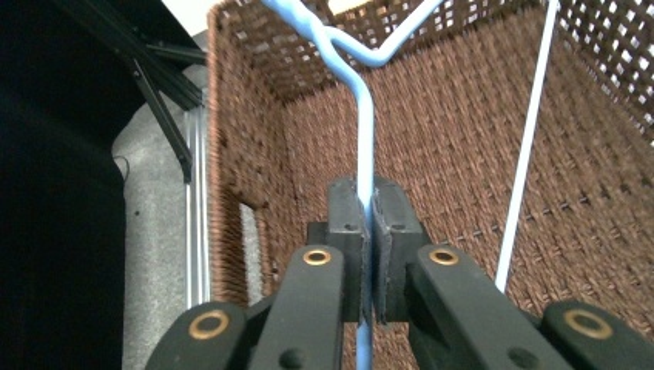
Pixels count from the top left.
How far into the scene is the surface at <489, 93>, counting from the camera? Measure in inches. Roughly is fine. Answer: Maybe 11 inches.
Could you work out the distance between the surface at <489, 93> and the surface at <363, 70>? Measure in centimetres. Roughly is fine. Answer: About 12 centimetres.
